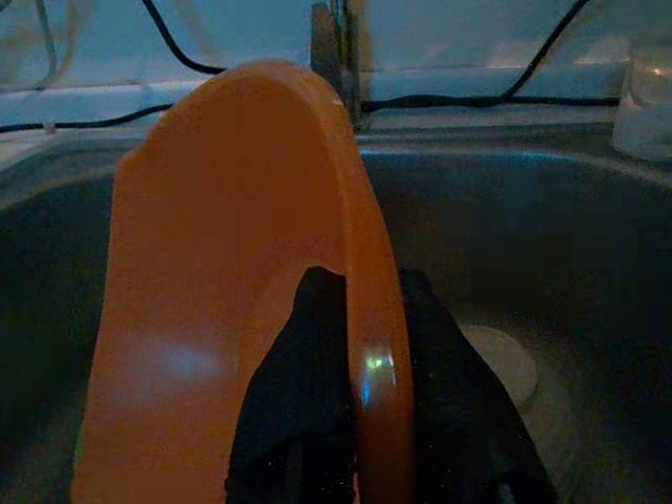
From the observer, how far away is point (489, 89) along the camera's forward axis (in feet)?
1.272

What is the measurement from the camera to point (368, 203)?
0.251 feet

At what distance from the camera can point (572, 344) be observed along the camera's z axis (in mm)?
325

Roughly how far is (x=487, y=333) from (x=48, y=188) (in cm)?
35.6

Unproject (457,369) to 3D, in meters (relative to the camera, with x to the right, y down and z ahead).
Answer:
(0.018, 0.018, 0.062)

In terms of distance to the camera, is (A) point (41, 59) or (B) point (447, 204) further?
(A) point (41, 59)

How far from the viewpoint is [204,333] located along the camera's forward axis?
208 mm

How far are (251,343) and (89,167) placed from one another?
255 mm

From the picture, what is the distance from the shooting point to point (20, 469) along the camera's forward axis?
11.39 inches

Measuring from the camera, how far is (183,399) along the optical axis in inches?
7.97

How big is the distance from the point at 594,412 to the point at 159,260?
306mm

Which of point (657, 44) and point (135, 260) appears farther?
point (657, 44)

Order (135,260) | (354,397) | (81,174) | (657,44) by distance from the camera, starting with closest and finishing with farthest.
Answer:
1. (354,397)
2. (135,260)
3. (657,44)
4. (81,174)

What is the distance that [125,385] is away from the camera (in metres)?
0.206

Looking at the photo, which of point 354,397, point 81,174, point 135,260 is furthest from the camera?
point 81,174

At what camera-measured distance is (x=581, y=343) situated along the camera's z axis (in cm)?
32.0

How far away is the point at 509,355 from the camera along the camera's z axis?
0.299 m

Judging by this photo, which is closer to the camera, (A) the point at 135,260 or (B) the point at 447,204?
(A) the point at 135,260

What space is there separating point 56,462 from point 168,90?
33.2 cm

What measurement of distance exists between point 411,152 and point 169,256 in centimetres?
20.4

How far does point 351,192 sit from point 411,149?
26.8 centimetres

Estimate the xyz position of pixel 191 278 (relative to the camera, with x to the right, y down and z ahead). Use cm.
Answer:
(-7.1, 1.5, 20.7)

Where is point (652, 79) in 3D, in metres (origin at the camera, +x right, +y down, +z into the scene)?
(0.208, -0.111, 0.273)
